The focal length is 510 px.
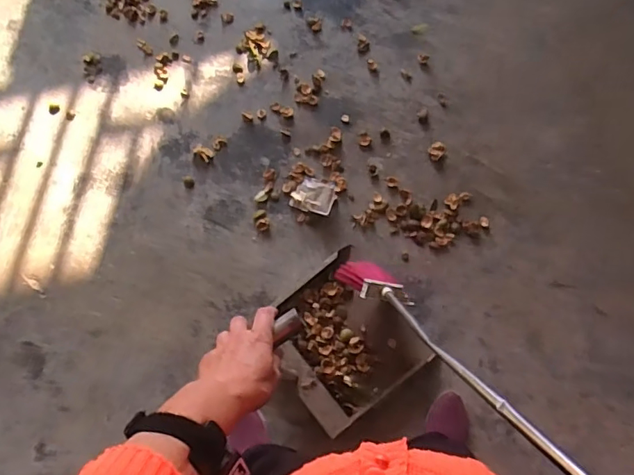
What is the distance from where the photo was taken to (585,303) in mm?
1175

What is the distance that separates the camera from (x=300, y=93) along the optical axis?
4.512 feet

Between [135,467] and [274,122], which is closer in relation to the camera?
[135,467]

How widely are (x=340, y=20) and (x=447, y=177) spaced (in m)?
0.523

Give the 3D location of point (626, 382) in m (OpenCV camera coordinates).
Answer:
(0.734, 0.343, 1.217)

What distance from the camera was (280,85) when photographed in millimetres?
1386

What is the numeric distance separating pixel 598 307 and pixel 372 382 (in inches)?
22.48

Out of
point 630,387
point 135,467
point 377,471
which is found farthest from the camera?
point 630,387

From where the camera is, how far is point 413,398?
1.205 meters

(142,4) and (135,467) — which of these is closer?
(135,467)

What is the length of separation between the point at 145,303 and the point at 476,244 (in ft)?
2.787

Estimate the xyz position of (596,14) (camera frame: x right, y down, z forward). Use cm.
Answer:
(72.8, -58.1, 134.0)

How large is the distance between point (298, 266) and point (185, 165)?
1.348ft

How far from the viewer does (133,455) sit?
337 millimetres

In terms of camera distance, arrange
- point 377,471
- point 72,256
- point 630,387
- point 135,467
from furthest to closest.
point 72,256 → point 630,387 → point 135,467 → point 377,471

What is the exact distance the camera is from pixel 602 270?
120.6cm

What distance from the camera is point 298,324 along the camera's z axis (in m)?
0.545

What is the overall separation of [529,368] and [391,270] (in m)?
0.415

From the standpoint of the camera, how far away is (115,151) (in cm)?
137.8

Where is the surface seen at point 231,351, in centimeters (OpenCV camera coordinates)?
(-8.4, 11.1, 50.0)

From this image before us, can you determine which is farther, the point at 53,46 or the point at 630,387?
the point at 53,46

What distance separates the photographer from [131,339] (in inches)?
52.42

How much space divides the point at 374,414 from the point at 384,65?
885 mm
